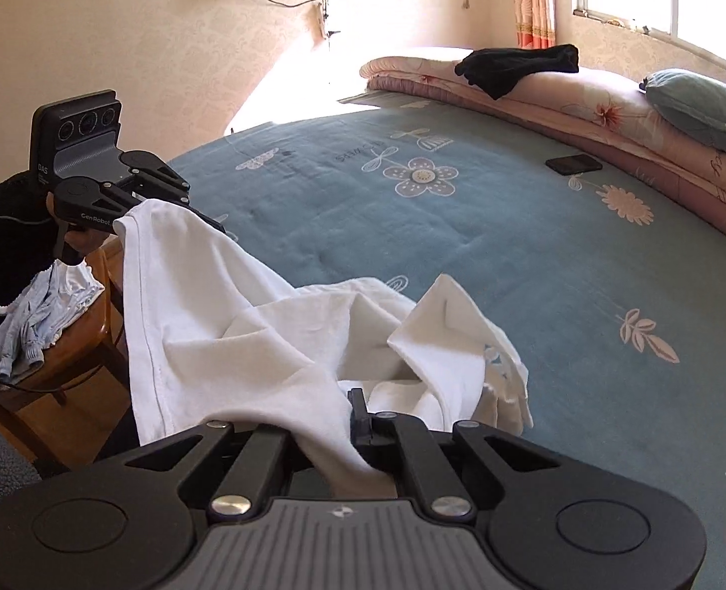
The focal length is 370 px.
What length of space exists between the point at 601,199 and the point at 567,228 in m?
0.180

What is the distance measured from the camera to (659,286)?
0.496 metres

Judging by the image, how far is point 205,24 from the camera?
1.278 m

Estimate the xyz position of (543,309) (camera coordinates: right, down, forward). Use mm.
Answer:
(259, 18, 492)

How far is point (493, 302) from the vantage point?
1.677 feet

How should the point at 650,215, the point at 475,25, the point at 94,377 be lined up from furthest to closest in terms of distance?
1. the point at 475,25
2. the point at 94,377
3. the point at 650,215

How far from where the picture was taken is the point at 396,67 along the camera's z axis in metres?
1.260

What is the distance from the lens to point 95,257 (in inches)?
31.96

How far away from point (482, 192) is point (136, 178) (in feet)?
2.093

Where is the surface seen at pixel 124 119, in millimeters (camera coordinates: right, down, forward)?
(-1078, -827, 1316)

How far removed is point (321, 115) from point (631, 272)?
106.3 cm

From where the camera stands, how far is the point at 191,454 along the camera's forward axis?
0.069 meters

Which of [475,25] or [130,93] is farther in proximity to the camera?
[475,25]

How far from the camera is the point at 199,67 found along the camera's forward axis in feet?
4.587

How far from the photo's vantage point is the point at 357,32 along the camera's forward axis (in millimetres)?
1718

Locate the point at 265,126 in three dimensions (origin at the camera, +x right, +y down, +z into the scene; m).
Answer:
(-0.329, -0.585, 1.167)

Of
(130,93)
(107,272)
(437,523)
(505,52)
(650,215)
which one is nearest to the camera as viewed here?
(437,523)

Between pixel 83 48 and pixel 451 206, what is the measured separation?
1668mm

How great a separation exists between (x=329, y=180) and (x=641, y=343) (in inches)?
27.21

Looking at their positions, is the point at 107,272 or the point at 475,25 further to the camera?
the point at 475,25

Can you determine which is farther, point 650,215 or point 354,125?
point 354,125

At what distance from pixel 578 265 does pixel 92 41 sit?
6.245 feet

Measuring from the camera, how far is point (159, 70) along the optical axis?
128.7cm
